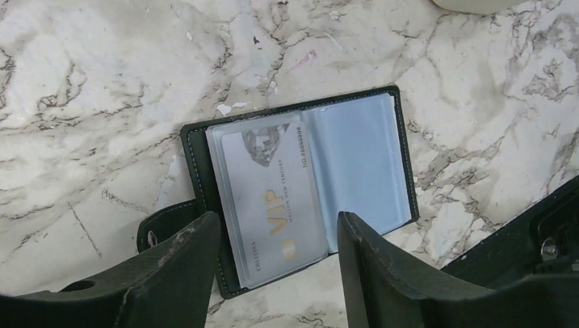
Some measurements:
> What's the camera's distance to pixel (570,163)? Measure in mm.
Looks like 372 mm.
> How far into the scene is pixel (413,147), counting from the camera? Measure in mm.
Pixel (413,147) sits about 271 mm away.
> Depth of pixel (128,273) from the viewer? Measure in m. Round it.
Estimated at 0.08 m.
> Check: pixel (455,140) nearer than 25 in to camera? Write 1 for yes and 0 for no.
1
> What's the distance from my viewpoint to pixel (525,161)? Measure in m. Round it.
It's 0.34 m away.
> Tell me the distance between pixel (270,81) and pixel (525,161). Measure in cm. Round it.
It's about 27 cm.
